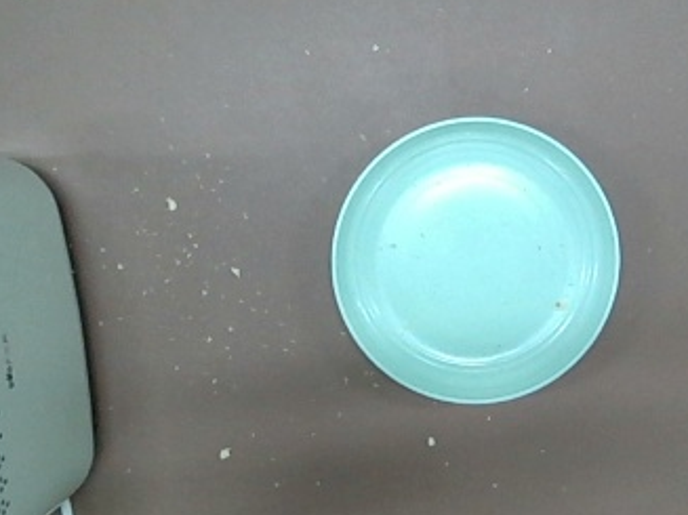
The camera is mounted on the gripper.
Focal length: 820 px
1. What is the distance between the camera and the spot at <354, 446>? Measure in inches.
23.6 in
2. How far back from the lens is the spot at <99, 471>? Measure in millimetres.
617 mm
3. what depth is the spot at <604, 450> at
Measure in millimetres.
583 mm
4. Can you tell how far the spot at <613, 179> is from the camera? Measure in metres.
0.565 m
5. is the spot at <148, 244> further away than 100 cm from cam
no
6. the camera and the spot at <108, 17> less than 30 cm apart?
no
